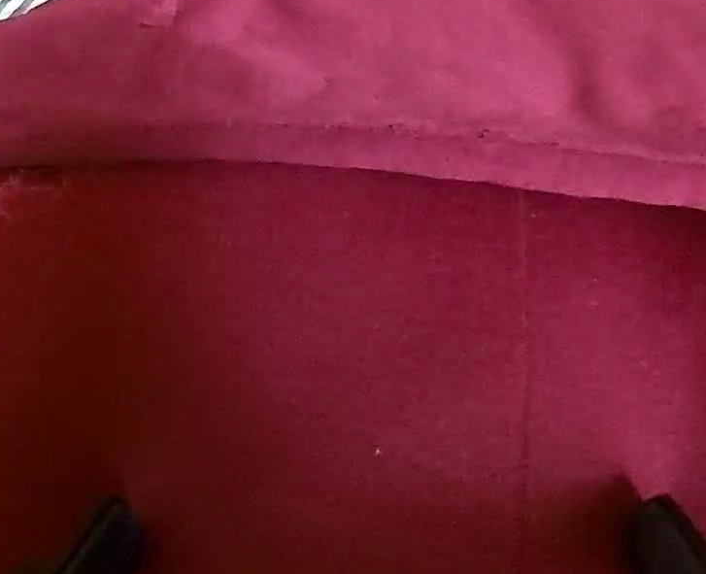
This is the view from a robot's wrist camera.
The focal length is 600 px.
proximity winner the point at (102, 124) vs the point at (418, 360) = point at (418, 360)
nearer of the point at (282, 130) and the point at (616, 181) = point at (616, 181)
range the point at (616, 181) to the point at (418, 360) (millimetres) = 70
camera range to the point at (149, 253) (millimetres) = 148
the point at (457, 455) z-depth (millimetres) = 107
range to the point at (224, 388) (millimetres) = 122
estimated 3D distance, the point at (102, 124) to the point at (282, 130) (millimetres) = 65
